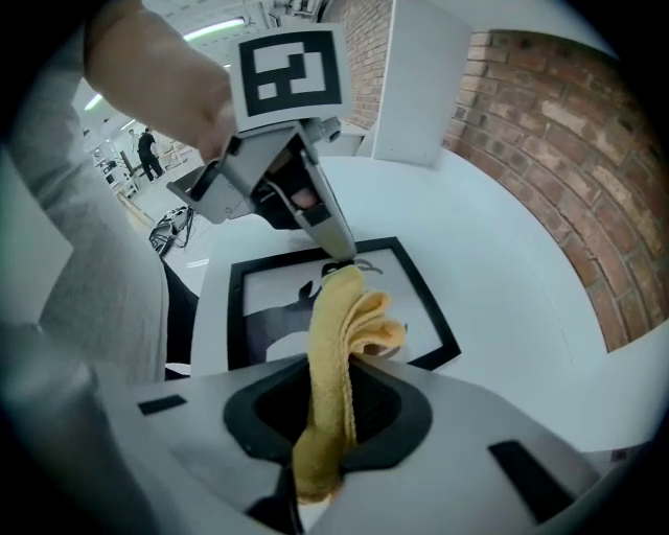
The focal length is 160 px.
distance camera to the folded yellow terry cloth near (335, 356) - 0.089 m
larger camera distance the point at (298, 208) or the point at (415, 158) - the point at (415, 158)
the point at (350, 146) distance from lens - 0.795 m
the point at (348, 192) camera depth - 0.277 m
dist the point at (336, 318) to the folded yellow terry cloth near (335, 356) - 0.025 m
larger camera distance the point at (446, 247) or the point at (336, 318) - the point at (446, 247)
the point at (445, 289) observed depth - 0.168 m
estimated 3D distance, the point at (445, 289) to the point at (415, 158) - 0.483 m
